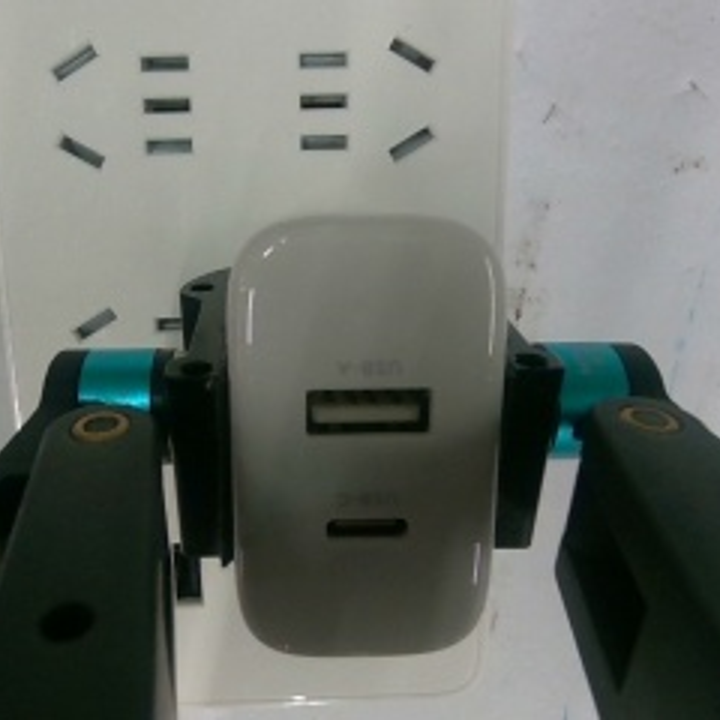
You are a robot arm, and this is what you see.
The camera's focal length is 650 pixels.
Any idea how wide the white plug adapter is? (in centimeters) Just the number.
3.5
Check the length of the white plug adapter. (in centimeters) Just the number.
5.9
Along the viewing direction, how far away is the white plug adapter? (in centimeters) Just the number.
8.2
